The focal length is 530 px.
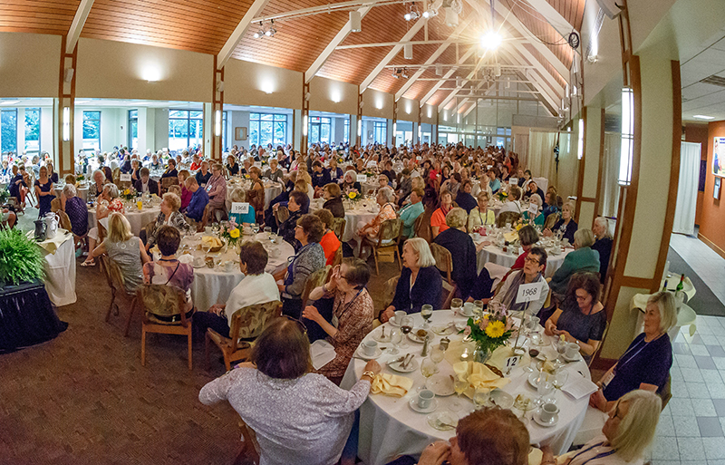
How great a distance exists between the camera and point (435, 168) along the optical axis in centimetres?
1462

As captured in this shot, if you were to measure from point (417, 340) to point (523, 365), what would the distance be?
2.22 feet

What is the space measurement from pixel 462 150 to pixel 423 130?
1156 cm

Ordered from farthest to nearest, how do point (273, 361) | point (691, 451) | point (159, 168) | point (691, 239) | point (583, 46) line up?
point (159, 168) > point (691, 239) > point (583, 46) > point (691, 451) > point (273, 361)

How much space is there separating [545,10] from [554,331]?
23.1 ft

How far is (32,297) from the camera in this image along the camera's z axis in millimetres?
4945

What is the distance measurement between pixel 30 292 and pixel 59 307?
1154mm

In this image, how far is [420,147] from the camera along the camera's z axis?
88.8 ft

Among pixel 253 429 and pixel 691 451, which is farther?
pixel 691 451

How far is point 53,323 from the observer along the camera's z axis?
17.0 feet

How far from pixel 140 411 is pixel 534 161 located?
15.3m

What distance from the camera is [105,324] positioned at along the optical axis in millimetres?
5539

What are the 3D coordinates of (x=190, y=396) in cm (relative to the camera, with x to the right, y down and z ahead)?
(-137, 131, 420)

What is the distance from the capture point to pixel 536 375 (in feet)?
9.86

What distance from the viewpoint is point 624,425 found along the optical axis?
213 centimetres

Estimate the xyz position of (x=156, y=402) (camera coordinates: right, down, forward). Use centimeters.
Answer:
(-160, 132, 409)

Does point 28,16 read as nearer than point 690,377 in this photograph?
No

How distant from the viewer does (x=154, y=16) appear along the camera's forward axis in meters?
12.2

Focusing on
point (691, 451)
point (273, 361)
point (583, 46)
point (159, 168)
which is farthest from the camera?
point (159, 168)

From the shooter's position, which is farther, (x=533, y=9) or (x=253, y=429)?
(x=533, y=9)

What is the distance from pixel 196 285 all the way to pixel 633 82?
423 cm

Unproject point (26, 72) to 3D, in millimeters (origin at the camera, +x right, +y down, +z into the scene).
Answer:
(-7055, -3351, 11062)

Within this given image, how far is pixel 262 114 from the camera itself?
27.7 metres
